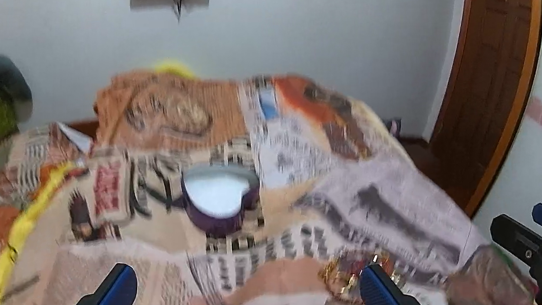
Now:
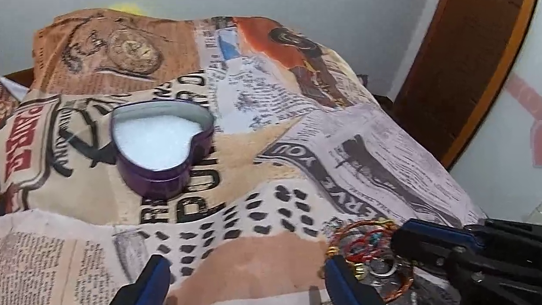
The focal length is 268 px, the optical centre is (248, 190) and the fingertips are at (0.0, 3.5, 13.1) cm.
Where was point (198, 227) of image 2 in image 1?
[247, 254]
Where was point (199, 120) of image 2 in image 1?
[248, 179]
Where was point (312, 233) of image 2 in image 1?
[325, 257]
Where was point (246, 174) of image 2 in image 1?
[281, 217]
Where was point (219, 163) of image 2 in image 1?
[262, 210]
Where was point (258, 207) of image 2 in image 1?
[288, 240]
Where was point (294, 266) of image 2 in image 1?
[310, 277]
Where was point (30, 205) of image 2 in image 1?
[121, 237]
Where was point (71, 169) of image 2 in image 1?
[150, 211]
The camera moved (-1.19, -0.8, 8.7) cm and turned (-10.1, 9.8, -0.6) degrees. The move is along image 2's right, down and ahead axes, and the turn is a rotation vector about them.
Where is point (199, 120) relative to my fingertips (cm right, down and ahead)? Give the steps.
Same point in image 1: (248, 179)
Lens distortion: too large to triangulate
Estimated depth ≈ 25.2 cm
Right of the camera ≈ -4.7 cm
Down from the camera ≈ -6.8 cm
Offset = (right, down, depth) − fingertips = (-4.7, -6.8, 25.2) − (0.0, 3.5, 13.1) = (-4.7, -10.3, 12.1) cm
Between the fingers? no
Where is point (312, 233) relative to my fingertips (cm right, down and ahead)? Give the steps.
Same point in image 1: (325, 257)
Lens distortion: too large to triangulate
Estimated depth ≈ 16.9 cm
Right of the camera ≈ 4.2 cm
Down from the camera ≈ 2.8 cm
Offset = (right, down, depth) − fingertips = (4.2, 2.8, 16.9) − (0.0, 3.5, 13.1) = (4.2, -0.7, 3.8) cm
Between the fingers? no
